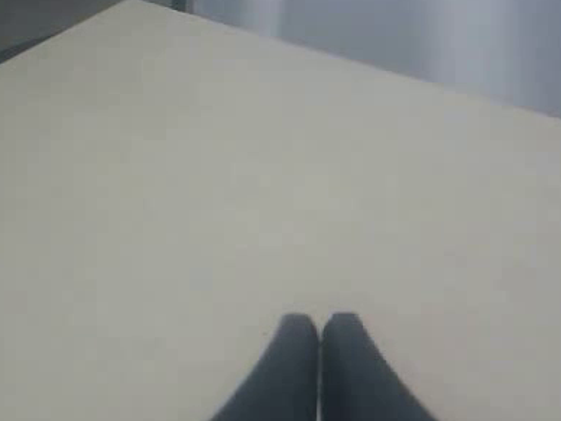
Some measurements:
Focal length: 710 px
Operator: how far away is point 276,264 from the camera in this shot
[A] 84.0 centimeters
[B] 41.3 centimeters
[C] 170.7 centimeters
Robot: B
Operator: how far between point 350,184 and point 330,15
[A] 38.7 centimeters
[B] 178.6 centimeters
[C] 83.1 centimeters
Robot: A
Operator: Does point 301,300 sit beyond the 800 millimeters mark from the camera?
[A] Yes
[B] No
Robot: B
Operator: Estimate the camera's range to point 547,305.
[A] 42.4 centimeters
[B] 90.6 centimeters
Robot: A
